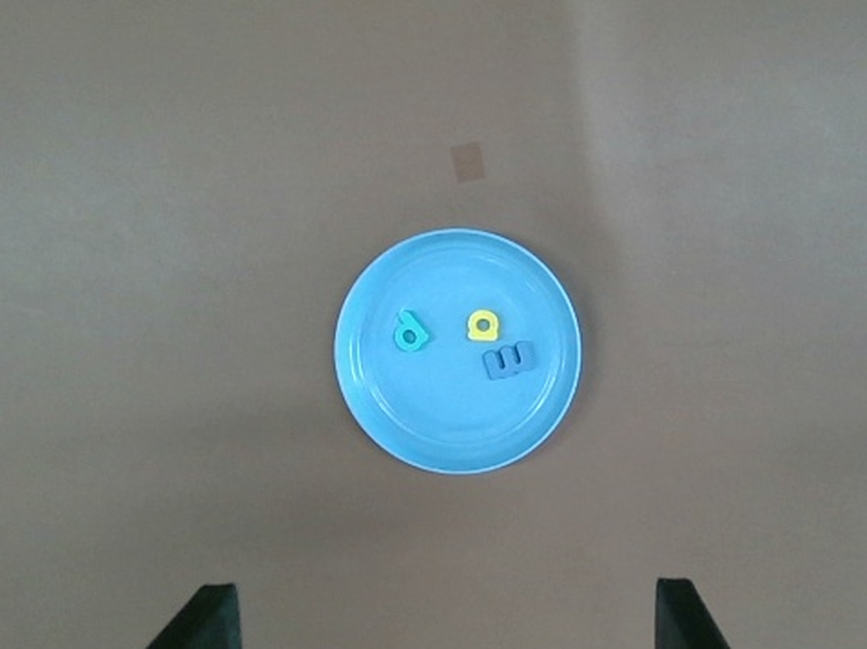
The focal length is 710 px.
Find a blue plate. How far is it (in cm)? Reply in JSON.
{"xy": [456, 403], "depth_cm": 58.6}
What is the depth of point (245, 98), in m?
0.575
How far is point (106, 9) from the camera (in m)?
0.574
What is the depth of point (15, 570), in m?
0.622
